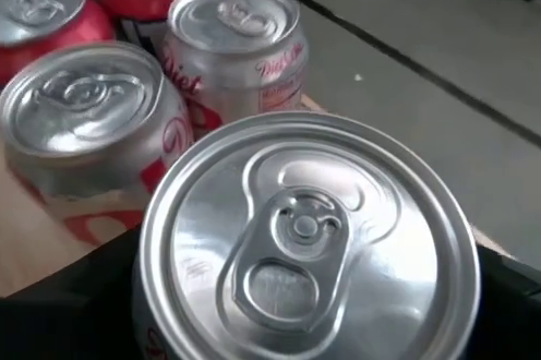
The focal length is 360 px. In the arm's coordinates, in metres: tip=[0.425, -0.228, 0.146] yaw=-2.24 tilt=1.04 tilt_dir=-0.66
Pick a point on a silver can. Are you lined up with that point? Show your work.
Silver can: at (305, 239)
Where the gripper would land, going straight down: (289, 223)
Offset right in the picture ≈ -0.002 m
Offset up in the picture ≈ -0.025 m
Picture right, in the arm's axes = (cos(yaw), sin(yaw)) = (cos(-2.24), sin(-2.24)) = (-0.620, -0.784)
Picture up, in the arm's axes = (-sin(yaw), cos(yaw)) = (0.784, -0.620)
Move = offset right × picture right + offset up × picture up = -0.002 × (-0.620, -0.784) + (-0.025) × (0.784, -0.620) = (-0.018, 0.017) m
Target = tip + move = (0.425, -0.228) + (-0.018, 0.017) = (0.407, -0.211) m
Length of the move = √((-0.018)² + 0.017²) = 0.025 m
Lined up (within 0.02 m)? 0.025 ≥ 0.02, so no
